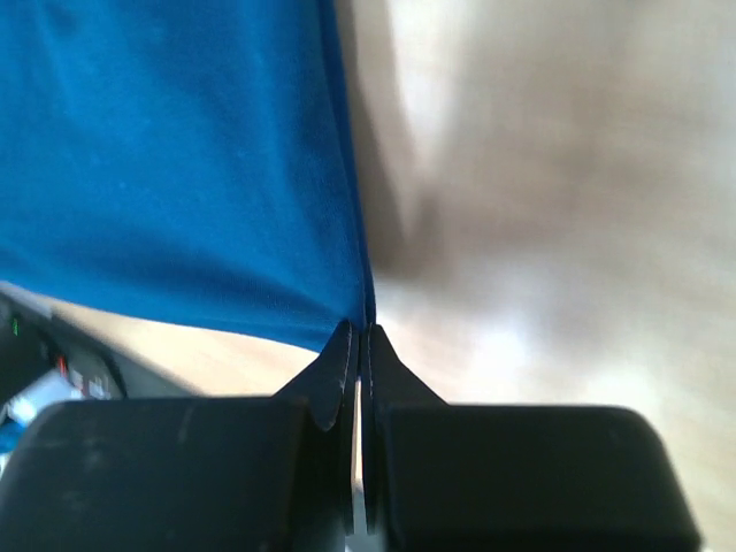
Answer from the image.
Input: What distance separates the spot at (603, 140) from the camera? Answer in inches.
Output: I'd estimate 4.1 in.
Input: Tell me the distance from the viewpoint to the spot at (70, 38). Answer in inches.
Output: Roughly 6.0 in.
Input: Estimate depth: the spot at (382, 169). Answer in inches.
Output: Somewhere near 5.5 in.
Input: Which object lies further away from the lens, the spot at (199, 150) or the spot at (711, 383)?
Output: The more distant is the spot at (199, 150).
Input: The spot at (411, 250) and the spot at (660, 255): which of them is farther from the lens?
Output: The spot at (411, 250).
